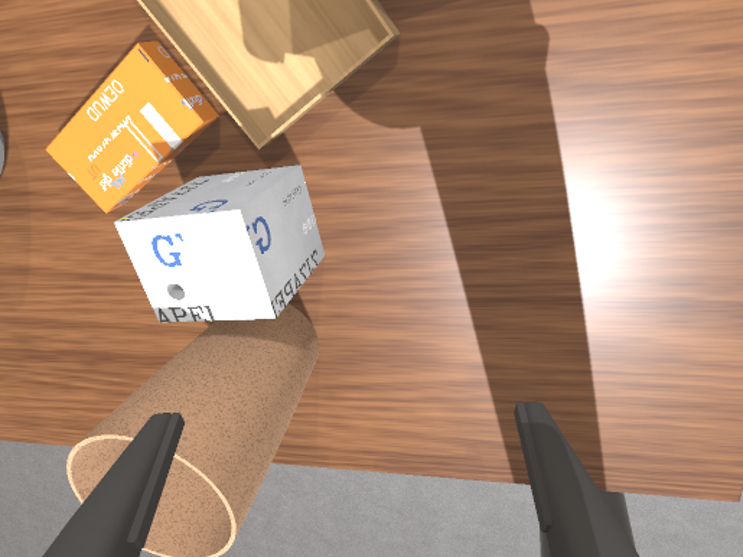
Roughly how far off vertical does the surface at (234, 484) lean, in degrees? 2
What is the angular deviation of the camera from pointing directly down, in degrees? 33
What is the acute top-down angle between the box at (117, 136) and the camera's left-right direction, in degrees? 39
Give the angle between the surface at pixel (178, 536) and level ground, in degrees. 88
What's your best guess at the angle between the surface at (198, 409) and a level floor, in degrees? 87
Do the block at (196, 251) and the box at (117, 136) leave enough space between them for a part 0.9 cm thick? Yep.
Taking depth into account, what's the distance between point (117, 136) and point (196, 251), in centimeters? 8.9
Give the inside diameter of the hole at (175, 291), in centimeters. 0.9
